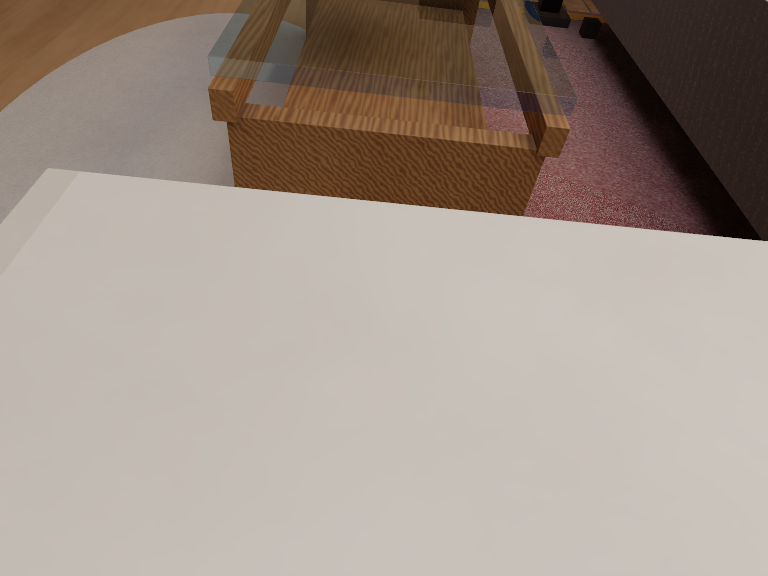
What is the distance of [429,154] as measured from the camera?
3.661 ft

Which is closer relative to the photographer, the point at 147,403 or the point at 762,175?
the point at 147,403

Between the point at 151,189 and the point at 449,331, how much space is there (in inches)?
6.71

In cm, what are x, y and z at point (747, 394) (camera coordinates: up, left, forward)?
(-4.5, -15.3, 21.7)

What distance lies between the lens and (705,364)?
0.23 meters

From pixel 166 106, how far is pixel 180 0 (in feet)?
3.31

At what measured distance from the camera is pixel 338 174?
1.16 metres

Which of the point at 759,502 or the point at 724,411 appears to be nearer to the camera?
the point at 759,502

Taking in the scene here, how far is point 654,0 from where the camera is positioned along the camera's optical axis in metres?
1.84

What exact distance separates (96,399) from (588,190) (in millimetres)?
1646

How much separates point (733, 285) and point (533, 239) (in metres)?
0.10

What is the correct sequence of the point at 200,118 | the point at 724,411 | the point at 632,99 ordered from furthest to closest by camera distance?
the point at 632,99
the point at 200,118
the point at 724,411

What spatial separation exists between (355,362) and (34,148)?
1642 mm

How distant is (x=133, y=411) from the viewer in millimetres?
183

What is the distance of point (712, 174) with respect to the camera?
175.9cm

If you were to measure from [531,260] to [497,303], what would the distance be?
0.126 ft

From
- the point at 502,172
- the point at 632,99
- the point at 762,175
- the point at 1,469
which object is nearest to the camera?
the point at 1,469

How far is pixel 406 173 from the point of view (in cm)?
115.3

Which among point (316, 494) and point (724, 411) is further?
point (724, 411)

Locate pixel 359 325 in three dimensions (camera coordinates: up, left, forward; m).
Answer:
(-0.016, 0.010, 0.221)

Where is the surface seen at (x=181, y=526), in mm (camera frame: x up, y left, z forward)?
(-74, 62, 159)

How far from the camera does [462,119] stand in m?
1.44

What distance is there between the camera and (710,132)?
147.4 cm
